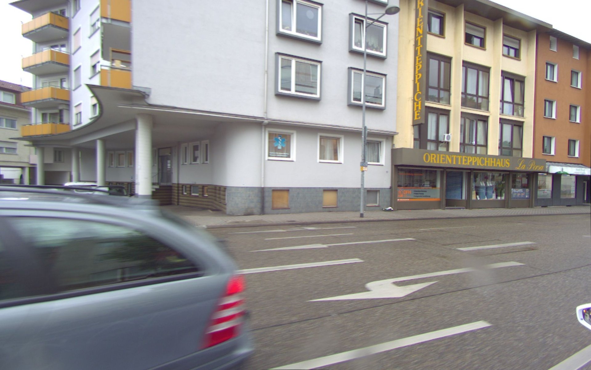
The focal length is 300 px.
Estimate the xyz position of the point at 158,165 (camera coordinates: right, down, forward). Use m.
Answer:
(-10.68, -1.61, 23.20)

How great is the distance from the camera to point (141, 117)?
12.5 meters

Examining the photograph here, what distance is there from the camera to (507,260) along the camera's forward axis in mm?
6337

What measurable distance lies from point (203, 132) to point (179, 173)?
4.77 metres

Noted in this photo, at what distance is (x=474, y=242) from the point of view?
8.34 metres

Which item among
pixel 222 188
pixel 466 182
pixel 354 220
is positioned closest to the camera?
pixel 354 220

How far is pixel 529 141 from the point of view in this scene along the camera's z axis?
2334 cm

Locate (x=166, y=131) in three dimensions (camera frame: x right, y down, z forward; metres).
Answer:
(-7.79, -3.15, 17.98)

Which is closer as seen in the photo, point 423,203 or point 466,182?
point 423,203

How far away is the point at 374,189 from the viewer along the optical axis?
57.4 ft

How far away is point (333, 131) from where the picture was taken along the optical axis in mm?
15941

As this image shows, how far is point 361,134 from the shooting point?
47.5 feet

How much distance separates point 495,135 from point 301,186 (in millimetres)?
15000

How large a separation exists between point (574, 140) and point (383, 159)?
20592 mm

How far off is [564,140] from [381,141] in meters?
19.6

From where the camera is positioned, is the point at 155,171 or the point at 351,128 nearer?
the point at 351,128

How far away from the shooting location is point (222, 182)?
15.1m

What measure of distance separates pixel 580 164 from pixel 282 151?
27.0 m

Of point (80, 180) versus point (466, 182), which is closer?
point (466, 182)

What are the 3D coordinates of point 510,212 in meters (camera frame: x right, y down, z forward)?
(13.03, 1.52, 18.57)

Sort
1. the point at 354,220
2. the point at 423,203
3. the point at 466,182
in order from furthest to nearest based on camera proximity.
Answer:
the point at 466,182
the point at 423,203
the point at 354,220

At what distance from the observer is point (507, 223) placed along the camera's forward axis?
13.2 m

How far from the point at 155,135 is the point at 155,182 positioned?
5345mm
